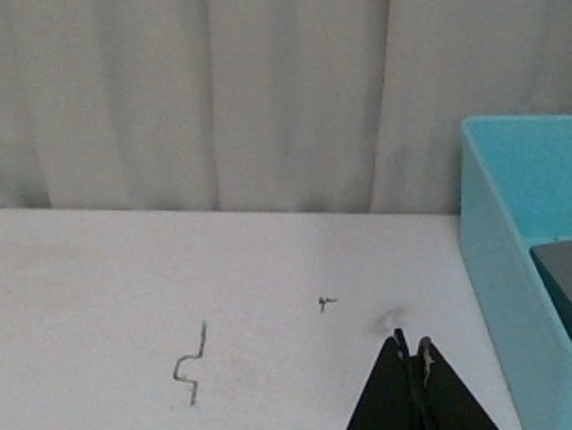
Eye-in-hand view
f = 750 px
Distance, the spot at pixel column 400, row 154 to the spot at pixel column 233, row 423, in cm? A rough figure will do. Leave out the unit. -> 24
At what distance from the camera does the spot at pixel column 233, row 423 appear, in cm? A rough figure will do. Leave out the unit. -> 43
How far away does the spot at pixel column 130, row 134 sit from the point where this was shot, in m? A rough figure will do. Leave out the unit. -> 0.57
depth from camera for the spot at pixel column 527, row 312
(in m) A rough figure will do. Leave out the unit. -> 0.39
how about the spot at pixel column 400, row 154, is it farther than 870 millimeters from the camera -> no
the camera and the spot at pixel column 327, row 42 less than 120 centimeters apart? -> yes
